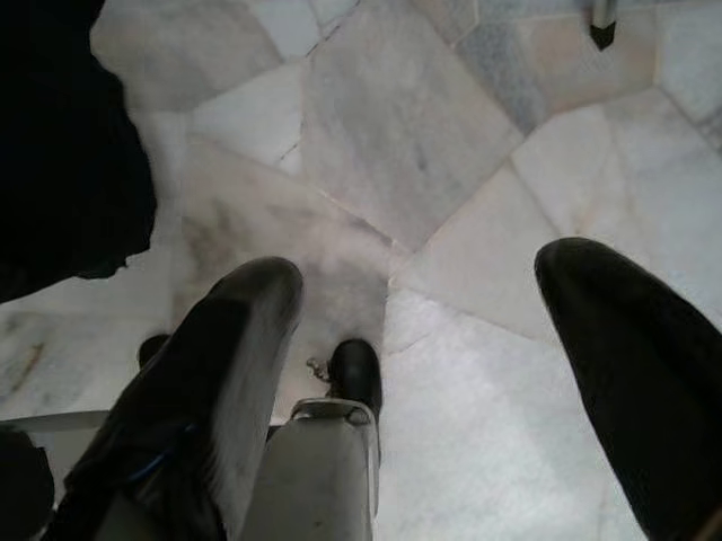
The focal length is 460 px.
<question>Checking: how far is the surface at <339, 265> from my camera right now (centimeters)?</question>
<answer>63.2</answer>
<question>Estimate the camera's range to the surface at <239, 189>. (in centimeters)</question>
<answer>64.3</answer>
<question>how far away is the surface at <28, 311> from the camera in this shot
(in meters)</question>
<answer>0.638</answer>
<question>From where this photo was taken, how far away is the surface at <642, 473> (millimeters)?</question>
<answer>69</answer>
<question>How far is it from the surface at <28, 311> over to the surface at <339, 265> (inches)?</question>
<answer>17.3</answer>
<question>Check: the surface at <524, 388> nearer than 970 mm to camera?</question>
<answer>Yes</answer>
